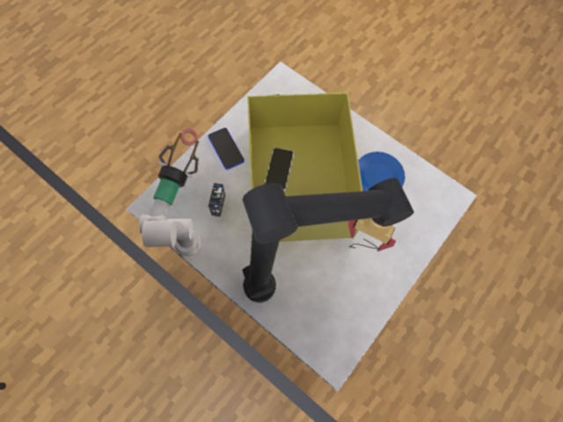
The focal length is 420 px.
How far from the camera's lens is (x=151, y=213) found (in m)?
1.19

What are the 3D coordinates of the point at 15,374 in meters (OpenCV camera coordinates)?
(-1.080, 0.666, 1.725)

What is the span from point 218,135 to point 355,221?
1.868 feet

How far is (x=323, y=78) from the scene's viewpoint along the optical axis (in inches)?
91.02

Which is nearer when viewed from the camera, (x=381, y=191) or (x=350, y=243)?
(x=381, y=191)

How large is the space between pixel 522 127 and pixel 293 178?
1563 mm

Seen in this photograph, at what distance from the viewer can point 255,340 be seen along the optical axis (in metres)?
1.80

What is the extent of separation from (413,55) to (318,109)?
53.17 inches

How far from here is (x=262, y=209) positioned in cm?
66.6

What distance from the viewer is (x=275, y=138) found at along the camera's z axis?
1391mm

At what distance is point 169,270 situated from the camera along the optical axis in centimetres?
190.1

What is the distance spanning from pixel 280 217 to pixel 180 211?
700 mm

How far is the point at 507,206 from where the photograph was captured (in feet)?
6.78

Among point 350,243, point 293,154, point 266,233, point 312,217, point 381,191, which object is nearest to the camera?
point 266,233

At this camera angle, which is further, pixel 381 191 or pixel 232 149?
pixel 232 149

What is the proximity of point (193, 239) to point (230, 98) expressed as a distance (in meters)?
1.23

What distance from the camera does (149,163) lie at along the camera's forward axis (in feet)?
6.86

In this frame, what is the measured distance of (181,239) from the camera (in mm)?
1119

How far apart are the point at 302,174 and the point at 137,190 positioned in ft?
3.36

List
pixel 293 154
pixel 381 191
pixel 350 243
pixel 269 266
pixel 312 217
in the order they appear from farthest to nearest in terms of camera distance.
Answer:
pixel 293 154 → pixel 350 243 → pixel 269 266 → pixel 381 191 → pixel 312 217

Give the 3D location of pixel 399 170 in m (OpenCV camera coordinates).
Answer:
(0.375, -0.130, 1.349)

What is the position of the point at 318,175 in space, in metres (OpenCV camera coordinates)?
(0.116, -0.113, 1.346)

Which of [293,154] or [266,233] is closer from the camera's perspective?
[266,233]
